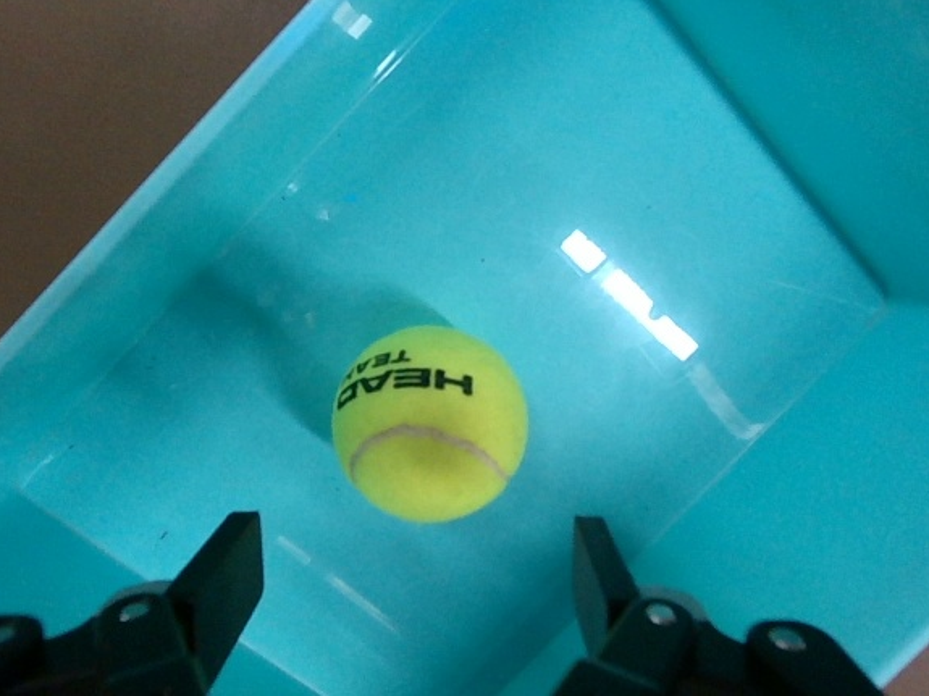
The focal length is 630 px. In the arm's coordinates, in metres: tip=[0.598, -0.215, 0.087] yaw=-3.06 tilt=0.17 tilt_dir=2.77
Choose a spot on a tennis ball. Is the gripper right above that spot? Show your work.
Tennis ball: pixel (428, 409)
Going straight down, the gripper lands at: (413, 500)
Error right in the image ≈ 0.005 m
Error up in the image ≈ 0.028 m
Image right, in the arm's axes = (cos(yaw), sin(yaw)) = (cos(-3.06), sin(-3.06)) = (-0.997, -0.082)
Image up, in the arm's axes = (-sin(yaw), cos(yaw)) = (0.082, -0.997)
Move = error right × image right + error up × image up = 0.005 × (-0.997, -0.082) + 0.028 × (0.082, -0.997) = (-0.003, -0.028) m
Target = tip + move = (0.598, -0.215) + (-0.003, -0.028) = (0.595, -0.243) m
Length of the move = √((-0.003)² + (-0.028)²) = 0.028 m
Lined up (within 0.02 m)? 0.028 ≥ 0.02, so no
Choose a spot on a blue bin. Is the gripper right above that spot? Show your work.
Blue bin: pixel (658, 155)
Going straight down, the gripper lands at: (413, 500)
Error right in the image ≈ 0.104 m
Error up in the image ≈ 0.102 m
Image right, in the arm's axes = (cos(yaw), sin(yaw)) = (cos(-3.06), sin(-3.06)) = (-0.997, -0.082)
Image up, in the arm's axes = (-sin(yaw), cos(yaw)) = (0.082, -0.997)
Move = error right × image right + error up × image up = 0.104 × (-0.997, -0.082) + 0.102 × (0.082, -0.997) = (-0.095, -0.110) m
Target = tip + move = (0.598, -0.215) + (-0.095, -0.110) = (0.503, -0.325) m
Length of the move = √((-0.095)² + (-0.110)²) = 0.145 m
Lined up (within 0.02 m)? 0.145 ≥ 0.02, so no
